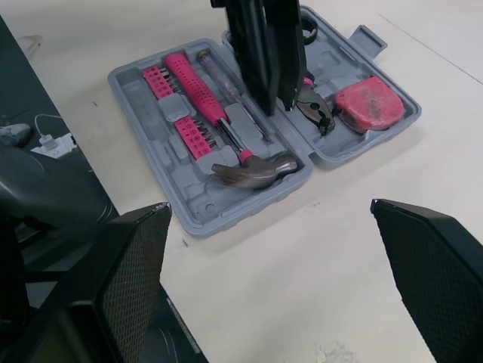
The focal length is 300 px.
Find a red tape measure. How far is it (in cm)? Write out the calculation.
Pixel: (369, 99)
Opposite edges: (341, 119), (396, 94)
Size in the image = √((396 − 341)² + (119 − 94)²) = 60 px
True size ≈ 6.2 cm
Distance = focal length × true size ÷ size in the image = 300 × 6.2 ÷ 60 = 31.0 cm
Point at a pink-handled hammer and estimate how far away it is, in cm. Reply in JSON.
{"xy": [203, 96], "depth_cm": 29.2}
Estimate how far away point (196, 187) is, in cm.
25.5
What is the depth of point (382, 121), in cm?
27.3
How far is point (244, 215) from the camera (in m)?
0.241
